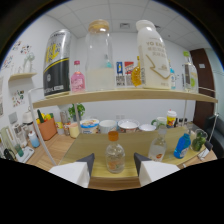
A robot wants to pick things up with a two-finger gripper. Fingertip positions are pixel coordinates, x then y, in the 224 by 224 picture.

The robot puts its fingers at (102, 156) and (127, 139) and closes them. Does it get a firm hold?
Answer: Yes

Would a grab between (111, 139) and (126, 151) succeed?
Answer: Yes

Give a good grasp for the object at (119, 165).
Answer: [[102, 149], [126, 147]]

